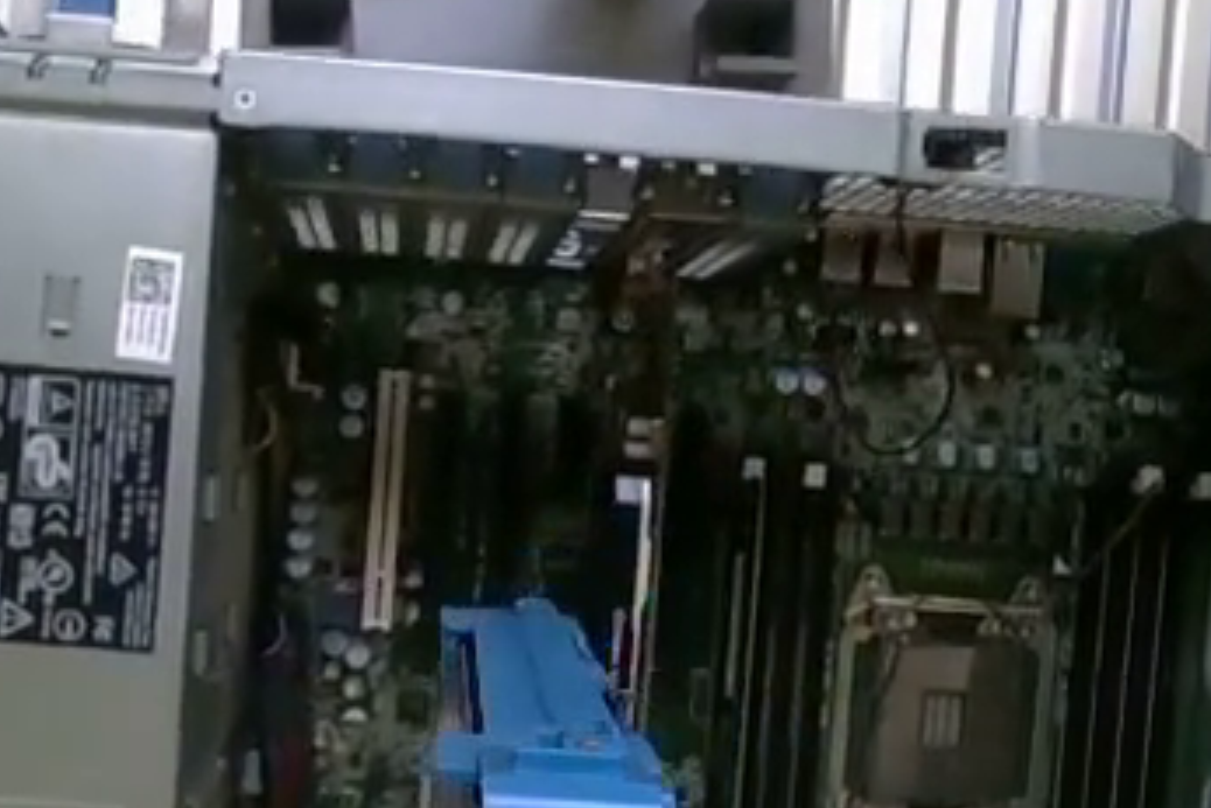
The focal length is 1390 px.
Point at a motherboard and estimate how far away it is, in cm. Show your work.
Position in the image: (852, 515)
Opposite edges: (276, 586), (1172, 665)
Span in pixels = √((1172 − 276)² + (665 − 586)²) = 899 px
True span ≈ 31.0 cm
Depth = focal length × true span / span in pixels = 1390 × 31.0 / 899 = 47.9 cm
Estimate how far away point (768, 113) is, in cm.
31.7
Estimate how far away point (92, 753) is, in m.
0.321
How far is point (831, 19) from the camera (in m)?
0.484
